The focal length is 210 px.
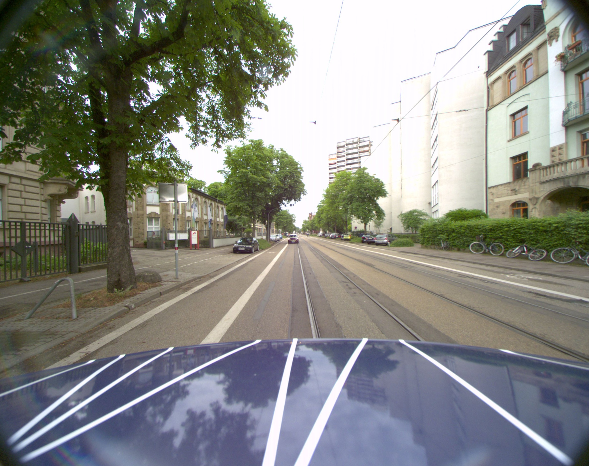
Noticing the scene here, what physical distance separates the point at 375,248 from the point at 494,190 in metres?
11.2

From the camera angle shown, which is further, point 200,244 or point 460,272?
point 200,244

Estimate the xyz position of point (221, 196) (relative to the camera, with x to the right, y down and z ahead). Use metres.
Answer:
(-18.20, -9.40, 50.86)

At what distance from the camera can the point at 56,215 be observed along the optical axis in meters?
13.3

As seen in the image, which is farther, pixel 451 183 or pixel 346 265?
pixel 451 183

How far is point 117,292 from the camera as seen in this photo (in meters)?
5.15

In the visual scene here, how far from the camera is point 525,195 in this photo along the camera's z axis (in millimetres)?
15611

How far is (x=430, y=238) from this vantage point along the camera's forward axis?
17422 millimetres

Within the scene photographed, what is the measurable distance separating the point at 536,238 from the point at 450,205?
1695 centimetres

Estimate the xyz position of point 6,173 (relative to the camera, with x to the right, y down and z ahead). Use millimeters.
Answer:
(-14327, -3054, 10262)

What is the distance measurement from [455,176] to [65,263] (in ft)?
109

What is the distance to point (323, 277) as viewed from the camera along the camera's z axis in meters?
7.95

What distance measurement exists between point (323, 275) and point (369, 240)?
20860 millimetres

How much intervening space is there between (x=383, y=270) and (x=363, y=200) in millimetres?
25360

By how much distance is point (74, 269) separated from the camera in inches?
319

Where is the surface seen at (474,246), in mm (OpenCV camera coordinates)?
(11111, 710, 12874)

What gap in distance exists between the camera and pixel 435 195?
2848cm

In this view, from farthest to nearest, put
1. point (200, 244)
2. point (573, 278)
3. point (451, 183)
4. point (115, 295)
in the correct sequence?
point (451, 183) → point (200, 244) → point (573, 278) → point (115, 295)

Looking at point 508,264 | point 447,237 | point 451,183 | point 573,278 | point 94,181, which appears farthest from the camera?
point 451,183

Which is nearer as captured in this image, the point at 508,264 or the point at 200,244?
the point at 508,264

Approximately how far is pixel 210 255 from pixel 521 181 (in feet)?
81.8

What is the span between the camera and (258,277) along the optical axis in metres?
8.15

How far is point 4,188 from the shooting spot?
10343mm
